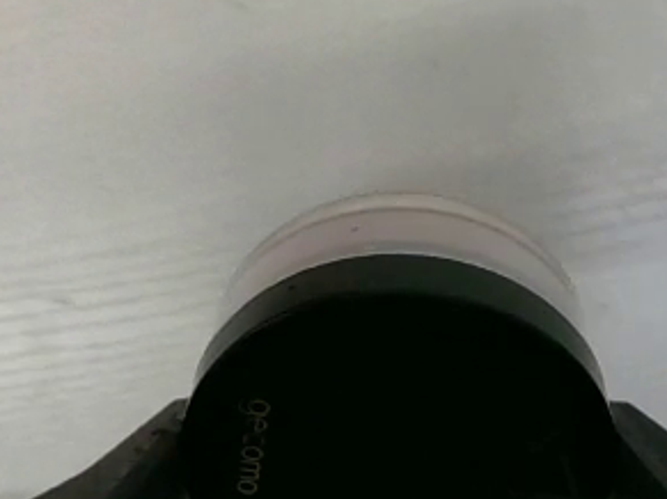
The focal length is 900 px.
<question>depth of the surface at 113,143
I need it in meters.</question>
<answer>Around 0.209 m.</answer>
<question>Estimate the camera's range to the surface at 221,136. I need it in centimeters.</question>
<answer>Its depth is about 20.6 cm.</answer>
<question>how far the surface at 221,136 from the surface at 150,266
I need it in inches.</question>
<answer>Close to 1.4 in.</answer>
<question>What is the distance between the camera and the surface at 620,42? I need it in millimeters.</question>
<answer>I'd say 191 mm.</answer>
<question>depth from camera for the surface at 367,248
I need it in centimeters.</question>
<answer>Maybe 13.1 cm.</answer>
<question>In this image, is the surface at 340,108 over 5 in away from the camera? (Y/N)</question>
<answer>Y</answer>
